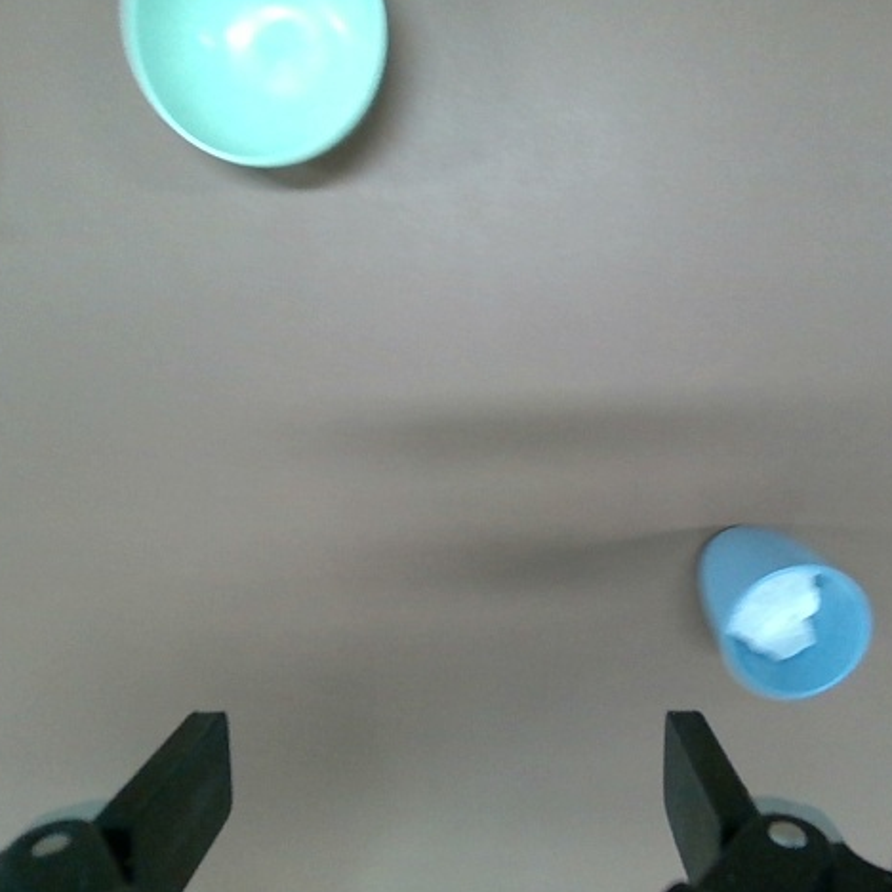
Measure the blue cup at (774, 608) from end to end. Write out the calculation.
True size ≈ 11.2 cm
Edges: (709, 543), (843, 677)
Apparent size = √((843 − 709)² + (677 − 543)²) = 190 px
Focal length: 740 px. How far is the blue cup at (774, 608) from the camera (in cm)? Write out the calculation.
Distance from the camera = focal length × true size ÷ apparent size = 740 × 11.2 ÷ 190 = 43.6 cm
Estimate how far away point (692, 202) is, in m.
0.447
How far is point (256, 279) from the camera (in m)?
0.460
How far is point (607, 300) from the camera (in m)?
0.461
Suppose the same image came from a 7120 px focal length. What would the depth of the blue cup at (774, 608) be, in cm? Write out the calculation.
Distance from the camera = focal length × true size ÷ apparent size = 7120 × 11.2 ÷ 190 = 419.7 cm
